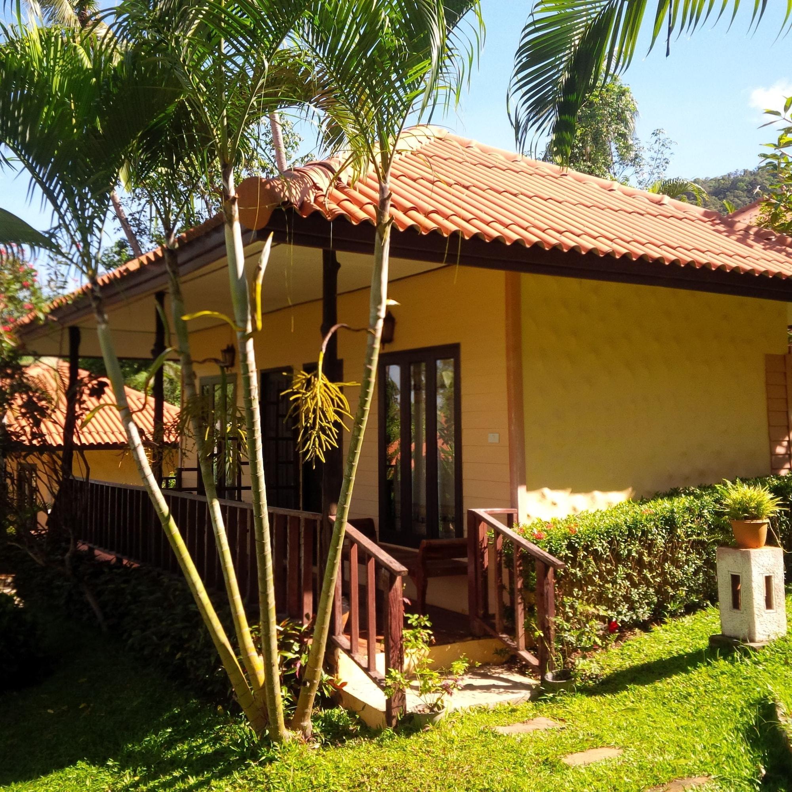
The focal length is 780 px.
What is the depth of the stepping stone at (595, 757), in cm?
416.8
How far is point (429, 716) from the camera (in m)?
4.676
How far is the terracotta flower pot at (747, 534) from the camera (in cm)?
546.1
